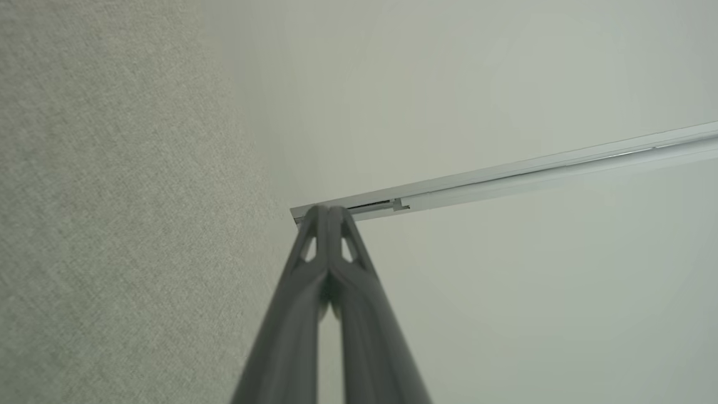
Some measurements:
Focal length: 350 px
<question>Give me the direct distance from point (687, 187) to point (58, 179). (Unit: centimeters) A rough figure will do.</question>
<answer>approx 88 centimeters</answer>
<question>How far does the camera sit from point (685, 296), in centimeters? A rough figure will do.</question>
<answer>71 centimeters, roughly.</answer>
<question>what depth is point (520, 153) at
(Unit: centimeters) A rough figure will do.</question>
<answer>70 centimeters, roughly.</answer>
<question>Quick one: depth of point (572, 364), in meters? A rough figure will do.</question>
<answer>Estimated at 0.80 meters.</answer>
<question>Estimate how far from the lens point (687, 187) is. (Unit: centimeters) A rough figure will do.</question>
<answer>It's about 64 centimeters away.</answer>
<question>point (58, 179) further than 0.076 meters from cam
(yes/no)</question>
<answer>Yes</answer>
